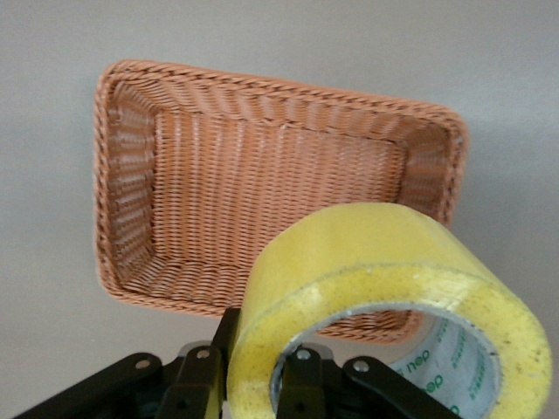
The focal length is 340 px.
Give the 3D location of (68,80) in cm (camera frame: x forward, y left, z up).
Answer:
(36.4, 23.2, 14.4)

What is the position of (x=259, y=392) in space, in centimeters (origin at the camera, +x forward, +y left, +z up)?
(11.7, 0.8, -6.2)

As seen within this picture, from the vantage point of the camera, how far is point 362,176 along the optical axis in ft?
1.224

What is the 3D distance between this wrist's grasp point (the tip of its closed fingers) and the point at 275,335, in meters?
0.060

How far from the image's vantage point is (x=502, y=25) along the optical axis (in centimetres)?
33.4

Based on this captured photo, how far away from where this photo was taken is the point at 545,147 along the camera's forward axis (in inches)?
14.26

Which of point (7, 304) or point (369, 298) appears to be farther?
point (7, 304)

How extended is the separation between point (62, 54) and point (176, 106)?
13.8 cm

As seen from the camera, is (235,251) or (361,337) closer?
(361,337)

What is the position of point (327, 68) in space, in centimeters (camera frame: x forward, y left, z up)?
(35.0, -4.7, 15.0)

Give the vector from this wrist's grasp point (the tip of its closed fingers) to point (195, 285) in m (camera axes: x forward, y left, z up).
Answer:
(0.218, 0.088, -0.019)

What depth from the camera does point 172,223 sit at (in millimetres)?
397

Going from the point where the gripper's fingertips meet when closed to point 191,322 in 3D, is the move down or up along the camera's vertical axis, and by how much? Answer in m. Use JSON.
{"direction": "down", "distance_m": 0.079}

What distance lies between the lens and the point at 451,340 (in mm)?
151

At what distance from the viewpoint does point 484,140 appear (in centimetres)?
36.3

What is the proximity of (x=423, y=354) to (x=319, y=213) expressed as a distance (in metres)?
0.091

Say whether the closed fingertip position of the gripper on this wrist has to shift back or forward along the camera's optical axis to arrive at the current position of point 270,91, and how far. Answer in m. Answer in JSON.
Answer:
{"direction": "forward", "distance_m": 0.136}

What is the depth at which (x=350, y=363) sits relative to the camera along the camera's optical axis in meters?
0.113

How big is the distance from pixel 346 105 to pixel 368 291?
0.240 meters

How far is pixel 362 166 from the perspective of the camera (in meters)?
0.370

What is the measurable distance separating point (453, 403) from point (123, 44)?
0.410 meters

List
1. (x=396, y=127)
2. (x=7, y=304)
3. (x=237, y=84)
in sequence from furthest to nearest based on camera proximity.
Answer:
(x=7, y=304)
(x=396, y=127)
(x=237, y=84)

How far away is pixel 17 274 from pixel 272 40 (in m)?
0.423

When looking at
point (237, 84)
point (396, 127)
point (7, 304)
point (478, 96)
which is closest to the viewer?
point (237, 84)

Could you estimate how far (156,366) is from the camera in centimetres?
11.0

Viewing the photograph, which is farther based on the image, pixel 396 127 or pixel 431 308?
pixel 396 127

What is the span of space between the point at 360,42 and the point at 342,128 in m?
0.089
